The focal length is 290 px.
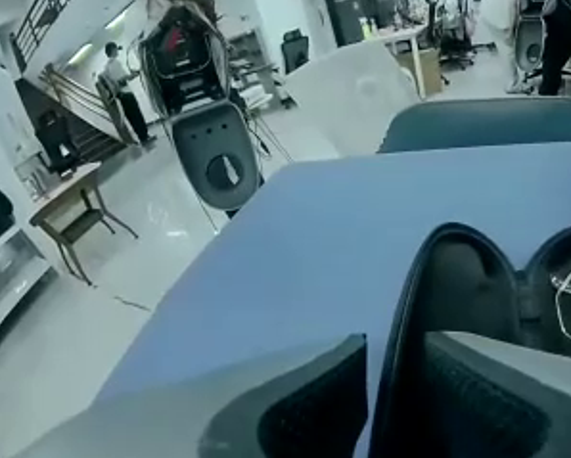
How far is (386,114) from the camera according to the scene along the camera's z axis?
26.21 inches

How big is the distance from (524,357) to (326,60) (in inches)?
26.91

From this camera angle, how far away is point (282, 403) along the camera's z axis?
0.072m

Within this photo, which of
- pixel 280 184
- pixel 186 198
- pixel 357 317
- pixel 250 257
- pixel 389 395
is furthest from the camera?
pixel 186 198

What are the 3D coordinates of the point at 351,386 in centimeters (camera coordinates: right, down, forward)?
(2.1, 5.9, 10.2)

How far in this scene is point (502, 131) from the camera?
0.269 m

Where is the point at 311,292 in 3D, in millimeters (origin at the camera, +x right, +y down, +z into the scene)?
(18, 48, 223)

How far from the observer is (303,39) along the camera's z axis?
409.3cm

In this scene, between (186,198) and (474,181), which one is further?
(186,198)

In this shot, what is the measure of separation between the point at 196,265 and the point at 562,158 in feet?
1.297

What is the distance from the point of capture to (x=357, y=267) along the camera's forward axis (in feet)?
0.722

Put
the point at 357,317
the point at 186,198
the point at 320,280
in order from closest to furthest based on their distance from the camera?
the point at 357,317 → the point at 320,280 → the point at 186,198

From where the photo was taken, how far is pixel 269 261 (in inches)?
10.74

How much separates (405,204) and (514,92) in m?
3.121

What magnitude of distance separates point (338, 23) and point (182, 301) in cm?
558.3

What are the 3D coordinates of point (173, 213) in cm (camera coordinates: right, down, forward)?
(-100.3, -12.3, 269.1)

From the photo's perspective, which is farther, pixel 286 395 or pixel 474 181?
pixel 474 181

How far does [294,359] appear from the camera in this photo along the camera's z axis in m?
0.096

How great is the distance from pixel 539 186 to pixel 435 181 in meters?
0.101

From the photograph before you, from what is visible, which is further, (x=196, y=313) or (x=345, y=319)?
(x=196, y=313)

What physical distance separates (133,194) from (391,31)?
3.602m

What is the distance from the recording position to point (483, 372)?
65 millimetres

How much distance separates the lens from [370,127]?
63.0cm
